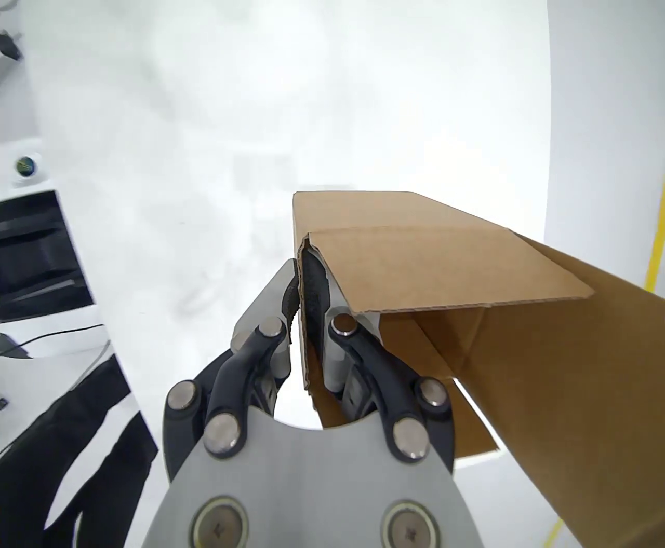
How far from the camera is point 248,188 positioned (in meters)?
0.289

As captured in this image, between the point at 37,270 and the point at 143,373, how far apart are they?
564mm

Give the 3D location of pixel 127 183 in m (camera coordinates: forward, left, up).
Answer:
(0.278, 0.212, 0.094)

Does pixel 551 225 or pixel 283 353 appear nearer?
pixel 283 353

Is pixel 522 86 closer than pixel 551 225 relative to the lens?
Yes

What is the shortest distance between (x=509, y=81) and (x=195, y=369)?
1.791 ft

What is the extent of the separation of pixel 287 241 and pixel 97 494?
0.855 m

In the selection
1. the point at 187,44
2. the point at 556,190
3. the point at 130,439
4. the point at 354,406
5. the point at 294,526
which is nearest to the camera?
the point at 294,526

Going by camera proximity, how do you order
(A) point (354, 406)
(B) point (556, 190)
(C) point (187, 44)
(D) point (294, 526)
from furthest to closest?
1. (B) point (556, 190)
2. (C) point (187, 44)
3. (A) point (354, 406)
4. (D) point (294, 526)

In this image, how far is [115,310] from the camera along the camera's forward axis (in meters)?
0.314

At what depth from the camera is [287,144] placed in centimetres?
27.9

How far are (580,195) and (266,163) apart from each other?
0.497 meters

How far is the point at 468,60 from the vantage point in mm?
267

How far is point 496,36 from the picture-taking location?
0.260 m

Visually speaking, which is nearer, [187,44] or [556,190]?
[187,44]

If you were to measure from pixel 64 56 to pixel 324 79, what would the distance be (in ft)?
0.901

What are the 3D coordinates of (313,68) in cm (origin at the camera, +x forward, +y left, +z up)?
(26.1, 0.3, 21.4)

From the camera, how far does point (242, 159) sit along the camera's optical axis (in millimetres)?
281

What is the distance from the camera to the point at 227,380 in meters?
0.070

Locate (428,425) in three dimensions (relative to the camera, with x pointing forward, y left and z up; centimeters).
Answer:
(6.2, -2.9, -4.0)

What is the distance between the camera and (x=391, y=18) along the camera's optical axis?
25.2cm

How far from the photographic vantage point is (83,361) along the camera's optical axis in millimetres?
1039

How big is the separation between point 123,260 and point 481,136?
457 mm
